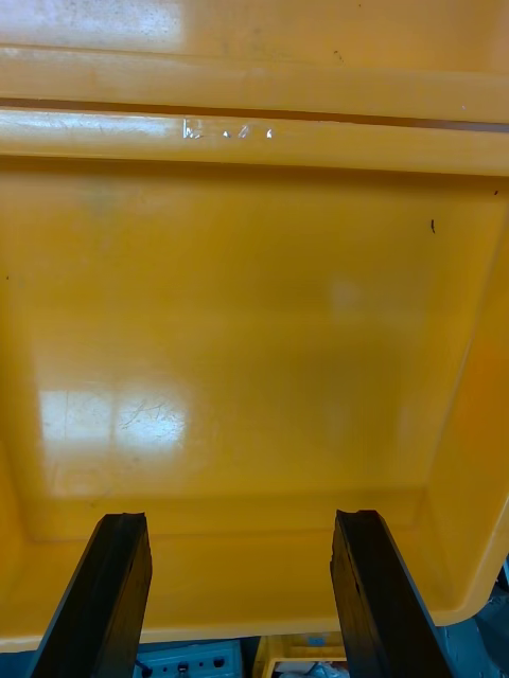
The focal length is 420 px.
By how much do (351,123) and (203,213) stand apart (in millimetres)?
94

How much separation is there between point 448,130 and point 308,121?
0.171ft

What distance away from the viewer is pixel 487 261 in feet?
0.79

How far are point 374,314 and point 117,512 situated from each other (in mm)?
230

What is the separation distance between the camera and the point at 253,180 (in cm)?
21.4

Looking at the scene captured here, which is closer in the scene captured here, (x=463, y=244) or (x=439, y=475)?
(x=463, y=244)

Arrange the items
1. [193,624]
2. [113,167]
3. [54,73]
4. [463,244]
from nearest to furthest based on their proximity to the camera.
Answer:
[54,73]
[113,167]
[463,244]
[193,624]

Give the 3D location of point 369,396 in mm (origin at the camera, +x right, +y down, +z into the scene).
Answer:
(83, 45, 278)

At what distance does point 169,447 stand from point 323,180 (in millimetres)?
194

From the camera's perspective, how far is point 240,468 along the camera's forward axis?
295mm

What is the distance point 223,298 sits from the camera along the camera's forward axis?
0.787 feet

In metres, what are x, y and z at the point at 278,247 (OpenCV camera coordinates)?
(0.019, -0.045, 0.230)

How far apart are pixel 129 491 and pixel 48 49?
0.26m

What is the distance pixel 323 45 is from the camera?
0.19m

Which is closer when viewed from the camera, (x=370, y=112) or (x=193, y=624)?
(x=370, y=112)

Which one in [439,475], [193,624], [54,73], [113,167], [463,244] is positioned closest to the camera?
[54,73]

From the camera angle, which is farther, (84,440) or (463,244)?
(84,440)

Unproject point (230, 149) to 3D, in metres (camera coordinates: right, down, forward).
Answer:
(-0.005, -0.064, 0.149)

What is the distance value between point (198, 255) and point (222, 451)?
0.14 meters

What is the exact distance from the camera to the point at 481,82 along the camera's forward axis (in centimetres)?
14.1

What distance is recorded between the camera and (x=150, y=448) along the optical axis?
282mm

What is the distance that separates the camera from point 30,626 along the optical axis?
26.3cm

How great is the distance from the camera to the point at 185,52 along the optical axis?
7.43 inches
